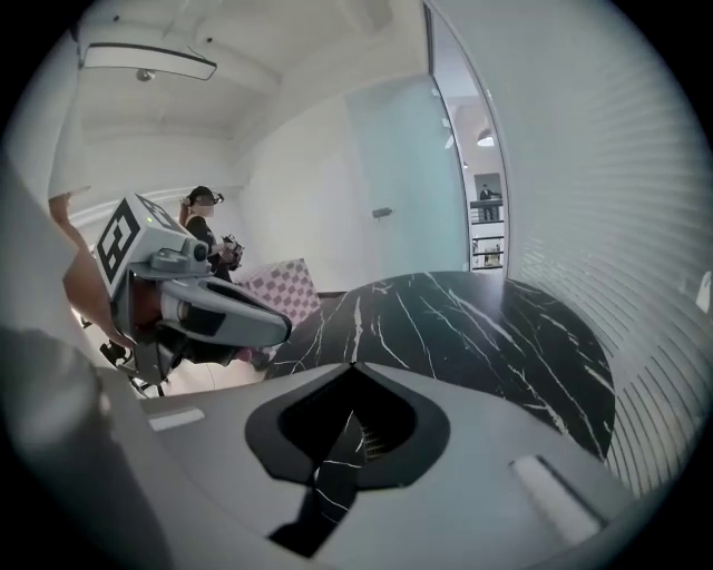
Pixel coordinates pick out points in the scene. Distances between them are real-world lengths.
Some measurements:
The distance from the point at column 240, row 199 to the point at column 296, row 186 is 128 cm.
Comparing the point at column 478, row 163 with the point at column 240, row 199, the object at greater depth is the point at column 240, row 199.
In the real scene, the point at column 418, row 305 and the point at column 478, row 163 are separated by 284 cm, point to point.
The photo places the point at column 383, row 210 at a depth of 166 cm.
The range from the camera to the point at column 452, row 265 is 166 cm.
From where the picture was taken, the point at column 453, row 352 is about 30 cm away.
